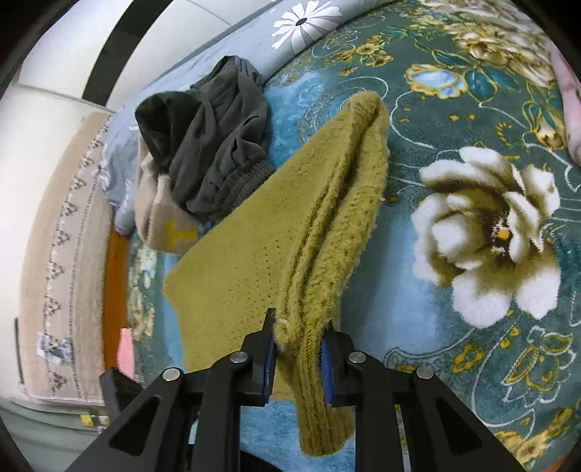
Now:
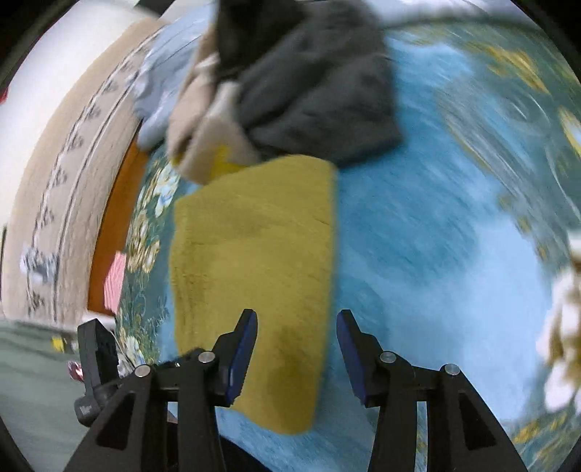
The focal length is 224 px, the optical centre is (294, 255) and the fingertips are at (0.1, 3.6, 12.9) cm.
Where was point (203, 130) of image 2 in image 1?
[154, 213]
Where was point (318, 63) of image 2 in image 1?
[210, 144]
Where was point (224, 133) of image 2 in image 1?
[169, 211]
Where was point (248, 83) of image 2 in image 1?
[174, 172]
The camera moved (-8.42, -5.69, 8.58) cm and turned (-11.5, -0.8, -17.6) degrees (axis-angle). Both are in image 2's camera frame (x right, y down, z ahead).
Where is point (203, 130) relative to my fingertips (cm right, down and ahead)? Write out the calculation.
Same point in image 1: (154, 213)
Lens distortion: too large to triangulate
Estimated depth ≈ 20.5 cm
Right of the camera ≈ -10.2 cm
Down from the camera ≈ -13.8 cm
From the fingertips = (right, down, depth) - fingertips = (-10.2, -13.8, 20.5) - (0.1, 3.6, 12.9) = (-10.3, -17.4, 7.6) cm
Between the fingers? no
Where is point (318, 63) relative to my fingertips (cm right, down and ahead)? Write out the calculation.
Same point in image 1: (210, 144)
Lens distortion: too large to triangulate
Estimated depth ≈ 16.9 cm
Right of the camera ≈ 2.4 cm
Down from the camera ≈ -20.1 cm
From the fingertips = (right, down, depth) - fingertips = (2.4, -20.1, 16.9) - (0.1, 3.6, 12.9) = (2.3, -23.7, 4.0) cm
Between the fingers? no
